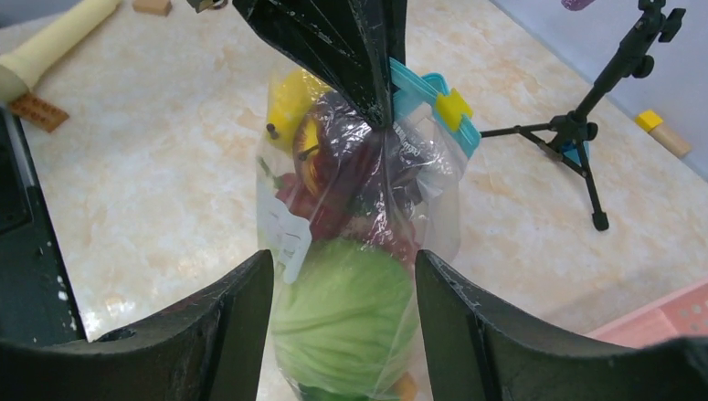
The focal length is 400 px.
measured depth of the point at (48,174) (mm): 451
range the point at (445,197) to the point at (298,236) (mm): 89
point-to-point distance the point at (598,332)–the point at (374,38) (mm): 311
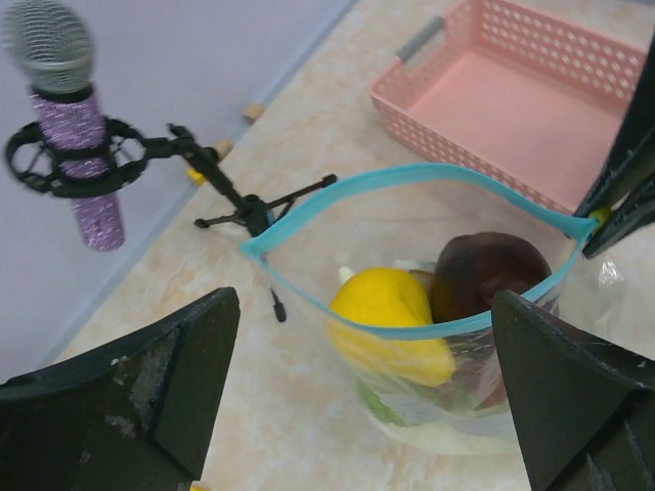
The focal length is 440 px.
measured depth of the point at (576,168) (mm): 489
range the point at (71,421) to the point at (325,436) (mm): 414
point-to-point distance the point at (576,168)–the point at (592,344) (mm): 471
